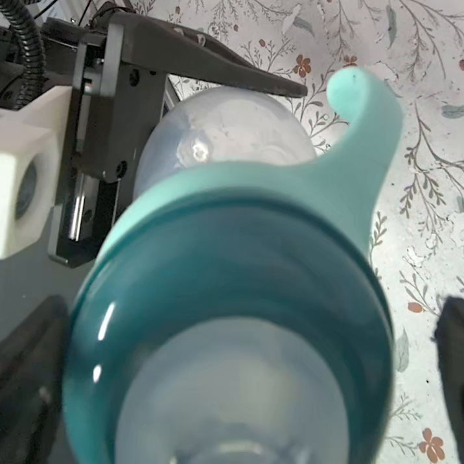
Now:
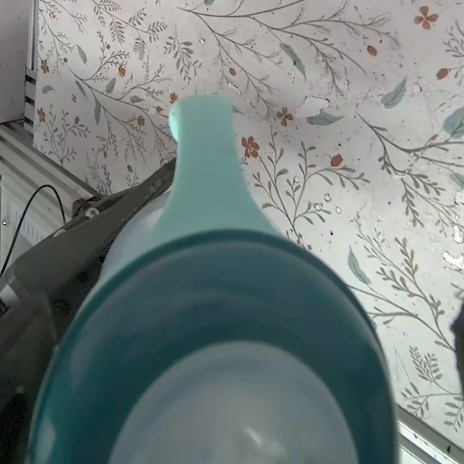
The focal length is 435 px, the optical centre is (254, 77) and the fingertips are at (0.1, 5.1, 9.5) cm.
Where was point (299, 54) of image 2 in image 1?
[399, 25]
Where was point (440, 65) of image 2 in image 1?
out of view
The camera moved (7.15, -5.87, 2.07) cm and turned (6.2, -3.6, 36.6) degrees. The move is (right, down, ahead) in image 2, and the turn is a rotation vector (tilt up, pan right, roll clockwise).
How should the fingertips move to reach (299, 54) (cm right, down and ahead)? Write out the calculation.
Match in image 1: (399, 25)
Lens distortion: small
Corrected for the turn = (399, 25) rotated by (-6.2, 3.6, -36.6) degrees = (380, -16)
Disparity in x = 380 − 299 = 81 px
Pixels from centre = 380 − 254 = 126 px
Depth = (focal length × move right − pixels from centre × move ahead) ÷ disparity = (435 × 7.15 − 126 × 2.07) ÷ 81 = (3110.25 − 260.82) ÷ 81 = 2849.43 ÷ 81 = 35.2 cm
Right of the camera = (x − centre x) × depth ÷ focal length = (299 − 254) × 35.2 ÷ 435 = 3.6 cm
Down from the camera = (y − centre y) × depth ÷ focal length = (54 − 77) × 35.2 ÷ 435 = -1.9 cm
Offset = (right, down, depth) − fingertips = (3.6, -1.9, 35.2) − (0.1, 5.1, 9.5) = (3.5, -7.0, 25.7) cm
Between the fingers? no
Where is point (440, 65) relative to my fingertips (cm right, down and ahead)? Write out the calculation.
Match in image 1: out of view, so can't triangulate
Estimated depth ≈ 28.7 cm
Right of the camera = (x − centre x) × depth ÷ focal length = (440 − 254) × 28.7 ÷ 435 = 12.3 cm
Down from the camera = (y − centre y) × depth ÷ focal length = (65 − 77) × 28.7 ÷ 435 = -0.8 cm
Offset = (right, down, depth) − fingertips = (12.3, -0.8, 28.7) − (0.1, 5.1, 9.5) = (12.2, -5.9, 19.2) cm
Between the fingers? no
